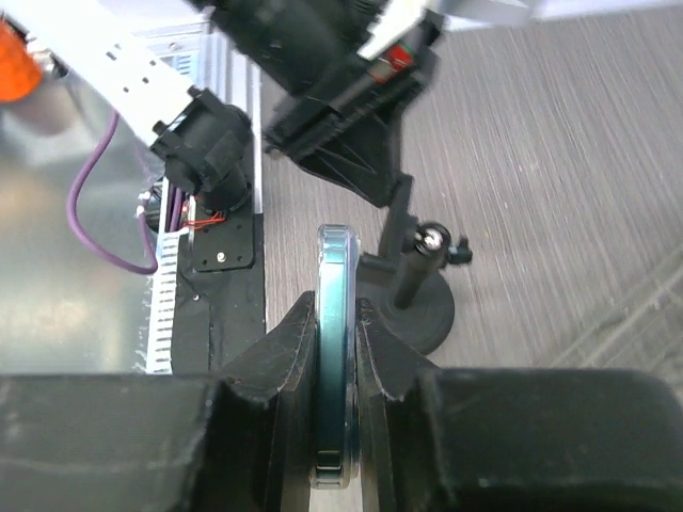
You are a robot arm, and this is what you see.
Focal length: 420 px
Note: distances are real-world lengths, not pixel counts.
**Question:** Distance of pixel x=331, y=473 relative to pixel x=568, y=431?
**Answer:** 86 mm

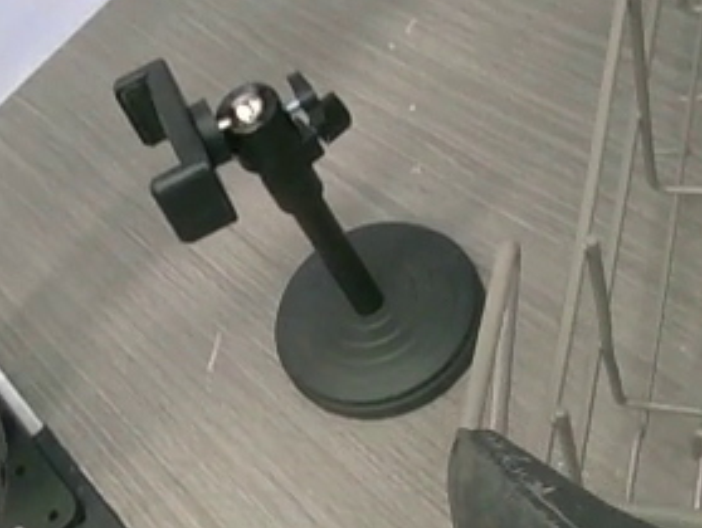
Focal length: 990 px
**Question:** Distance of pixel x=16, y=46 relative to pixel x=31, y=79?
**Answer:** 84 mm

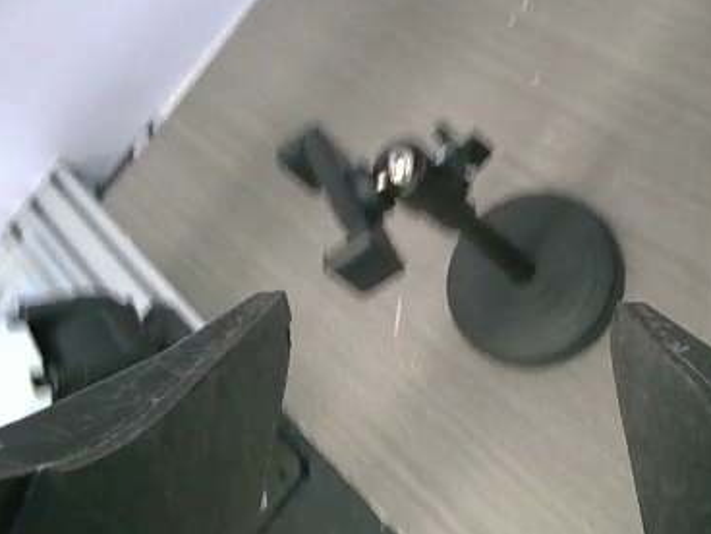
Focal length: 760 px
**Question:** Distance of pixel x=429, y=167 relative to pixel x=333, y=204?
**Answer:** 44 mm

